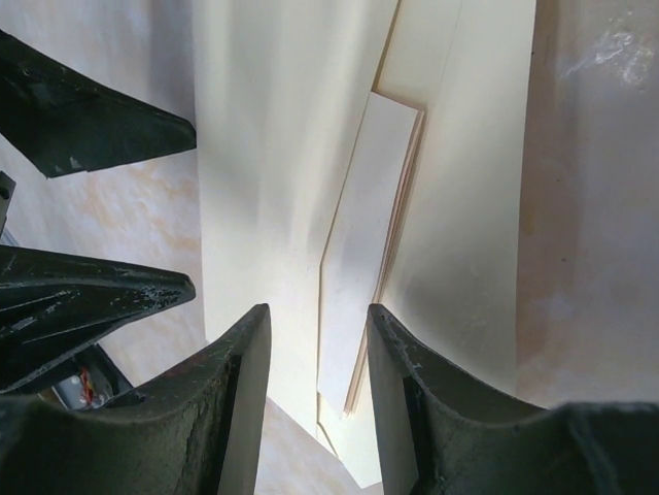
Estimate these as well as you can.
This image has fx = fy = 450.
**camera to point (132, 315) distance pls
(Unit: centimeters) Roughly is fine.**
16 centimeters.

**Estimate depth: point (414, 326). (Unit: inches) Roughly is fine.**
6 inches.

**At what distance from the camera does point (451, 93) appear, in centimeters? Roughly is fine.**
12 centimeters.

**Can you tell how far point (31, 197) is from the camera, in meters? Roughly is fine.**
0.45 meters.

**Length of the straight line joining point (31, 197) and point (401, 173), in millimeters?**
454 millimeters.

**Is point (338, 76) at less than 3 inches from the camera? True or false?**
False.

